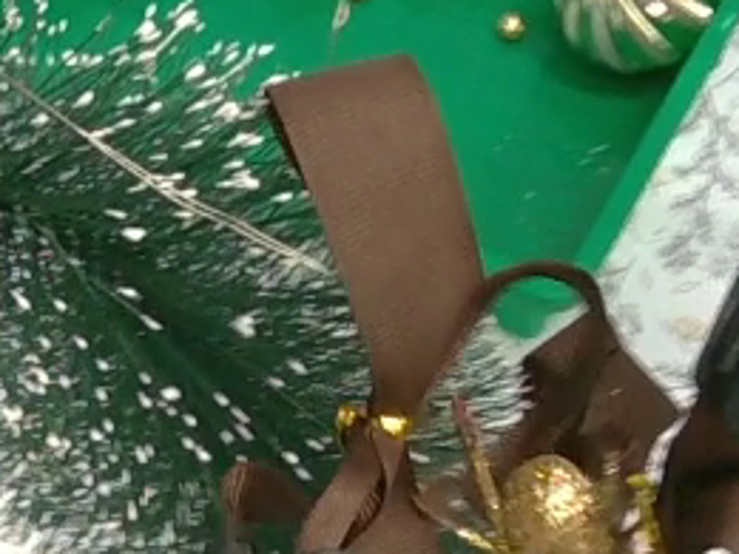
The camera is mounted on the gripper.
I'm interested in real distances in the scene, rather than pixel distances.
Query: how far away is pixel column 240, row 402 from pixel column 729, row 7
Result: 44.9 cm
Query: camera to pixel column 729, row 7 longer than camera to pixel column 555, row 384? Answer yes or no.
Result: yes
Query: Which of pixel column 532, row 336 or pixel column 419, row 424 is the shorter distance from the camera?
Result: pixel column 419, row 424
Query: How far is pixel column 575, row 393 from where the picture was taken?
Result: 15.9 cm
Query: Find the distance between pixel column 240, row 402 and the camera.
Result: 16.1 cm
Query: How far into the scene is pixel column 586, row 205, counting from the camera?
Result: 55.1 cm
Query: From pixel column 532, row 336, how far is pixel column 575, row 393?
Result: 35.1 cm
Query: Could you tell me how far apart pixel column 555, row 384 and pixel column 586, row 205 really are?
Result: 40.1 cm
